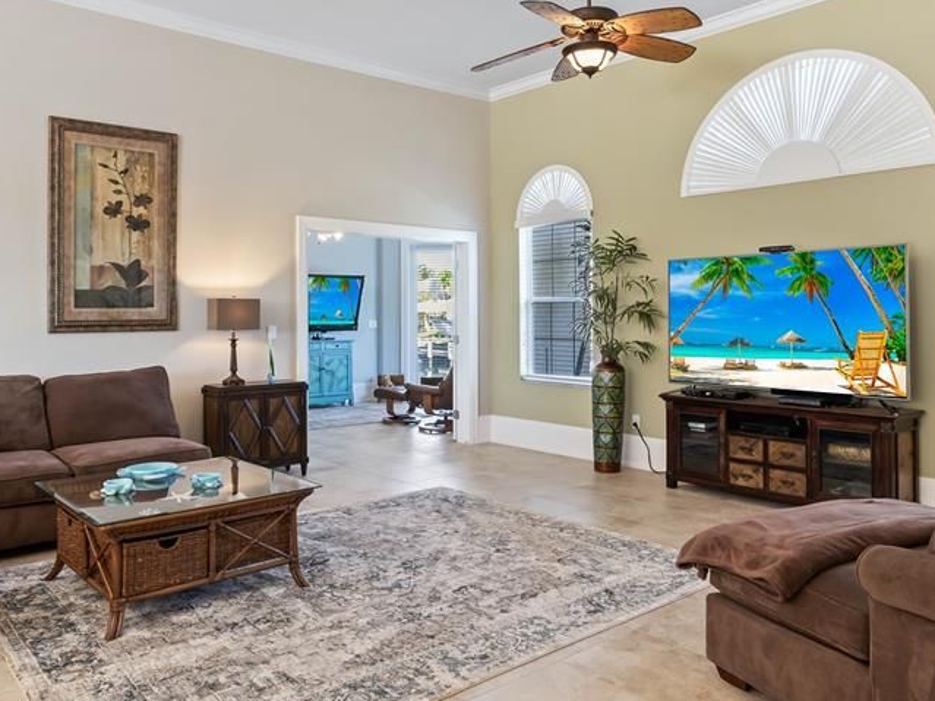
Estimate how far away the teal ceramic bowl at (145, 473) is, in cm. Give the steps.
Opposite edges: (116, 475), (181, 475)
Actual size ~ 31.1 cm
Size in the image = 181 - 116 = 65 px
Focal length ~ 760 px
Depth = focal length * actual size / size in the image = 760 * 31.1 / 65 = 363.6 cm
